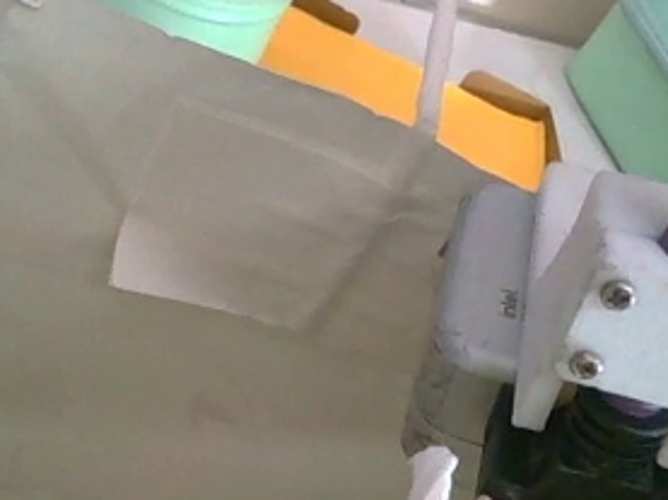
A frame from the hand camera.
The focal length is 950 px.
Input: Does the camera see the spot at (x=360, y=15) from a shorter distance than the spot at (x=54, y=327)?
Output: no
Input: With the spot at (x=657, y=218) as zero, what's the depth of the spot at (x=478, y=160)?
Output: It's 50.2 cm farther away.
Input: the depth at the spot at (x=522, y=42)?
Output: I'd estimate 83.3 cm.
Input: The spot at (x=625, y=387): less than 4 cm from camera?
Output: no
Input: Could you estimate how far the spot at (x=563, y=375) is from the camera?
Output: The depth is 9.5 cm.
